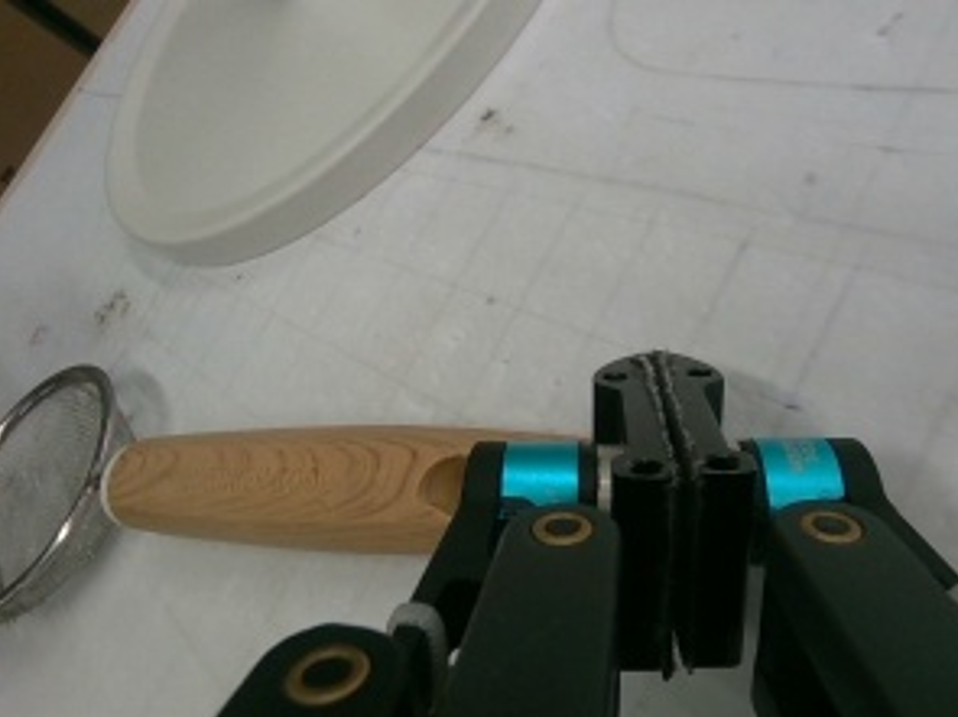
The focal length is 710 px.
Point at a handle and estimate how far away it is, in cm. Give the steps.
Pixel: (316, 488)
Endpoints: (326, 546), (330, 430)
Apparent size = √((330 - 326)² + (546 - 430)²) = 116 px
True size ≈ 2.0 cm
Depth = focal length · true size / apparent size = 710 · 2.0 / 116 = 12.2 cm
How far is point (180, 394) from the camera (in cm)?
19.3
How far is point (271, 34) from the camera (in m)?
0.226
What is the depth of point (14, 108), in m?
1.388
